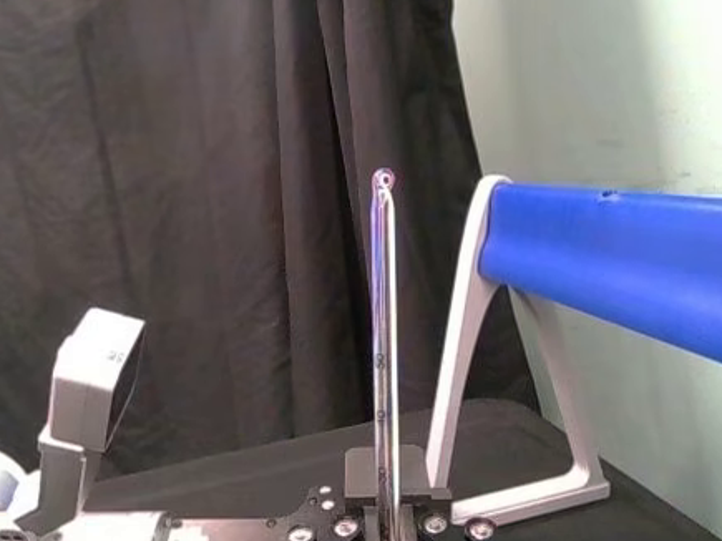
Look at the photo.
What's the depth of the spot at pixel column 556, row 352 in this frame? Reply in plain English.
The spot at pixel column 556, row 352 has a depth from the camera of 0.532 m.

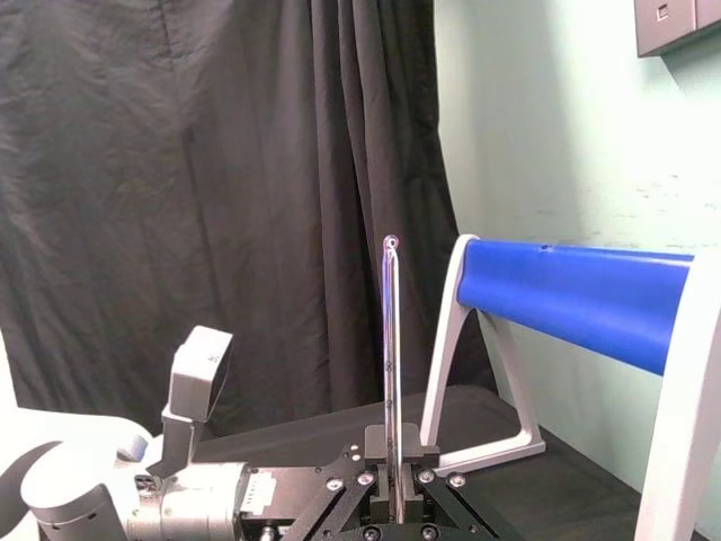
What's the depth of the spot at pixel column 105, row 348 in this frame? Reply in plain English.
The spot at pixel column 105, row 348 has a depth from the camera of 1.286 m.

